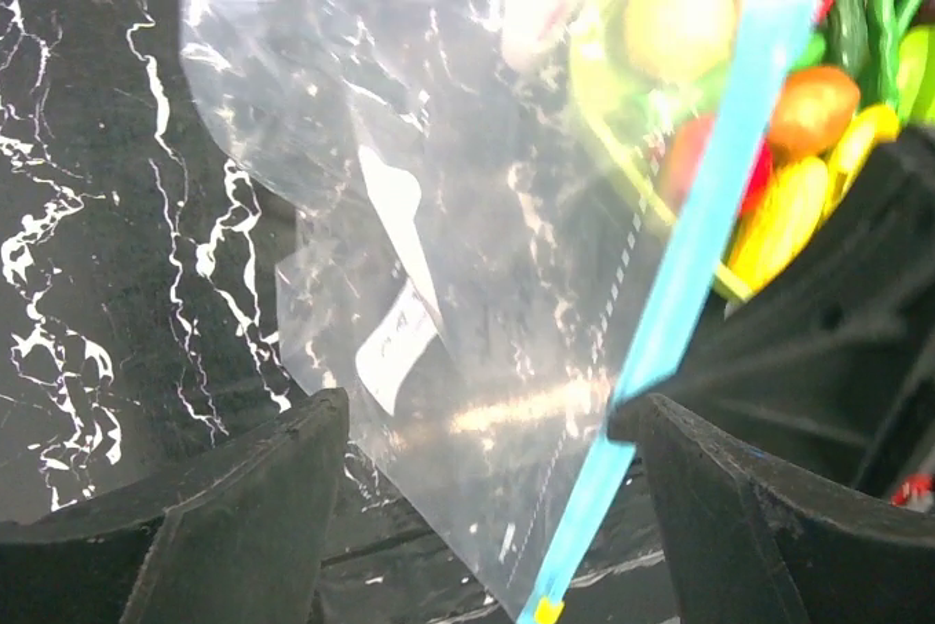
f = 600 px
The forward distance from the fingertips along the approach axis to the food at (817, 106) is 29 cm.
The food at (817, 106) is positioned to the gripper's right.
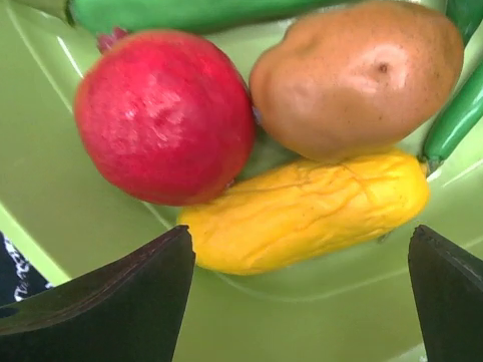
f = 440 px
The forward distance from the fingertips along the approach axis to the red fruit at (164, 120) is 4 cm.
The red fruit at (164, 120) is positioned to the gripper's left.
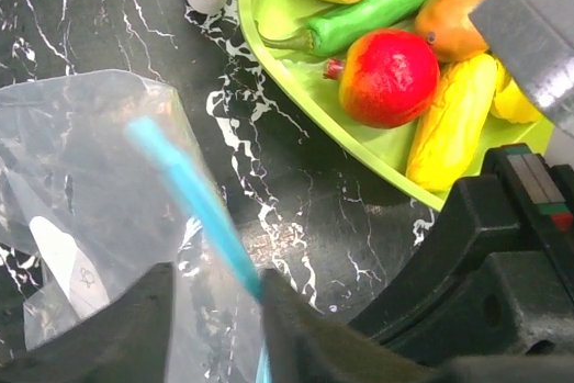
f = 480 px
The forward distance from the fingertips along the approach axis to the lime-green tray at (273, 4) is 30 cm.
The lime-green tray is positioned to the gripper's right.
